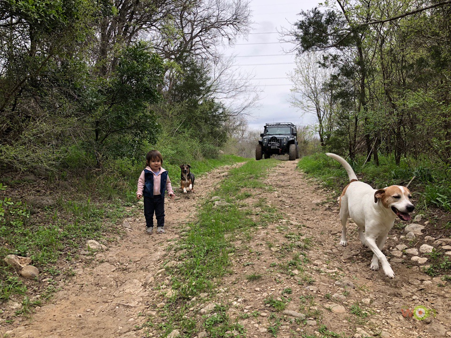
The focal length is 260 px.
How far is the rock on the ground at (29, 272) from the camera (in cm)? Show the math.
Opposite edges: (20, 272), (39, 272)
Real size ≈ 22.6 cm
Apparent size = 39 - 20 = 19 px
Depth = focal length × real size / apparent size = 260 × 22.6 / 19 = 309.3 cm
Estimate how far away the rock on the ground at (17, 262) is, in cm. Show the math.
Opposite edges: (3, 259), (29, 264)
Real size ≈ 31.8 cm
Apparent size = √((29 - 3)² + (264 - 259)²) = 26 px
Depth = focal length × real size / apparent size = 260 × 31.8 / 26 = 318.0 cm
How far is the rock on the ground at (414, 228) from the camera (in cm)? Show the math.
Opposite edges: (405, 226), (423, 229)
Real size ≈ 25.4 cm
Apparent size = √((423 - 405)² + (229 - 226)²) = 18 px
Depth = focal length × real size / apparent size = 260 × 25.4 / 18 = 366.9 cm
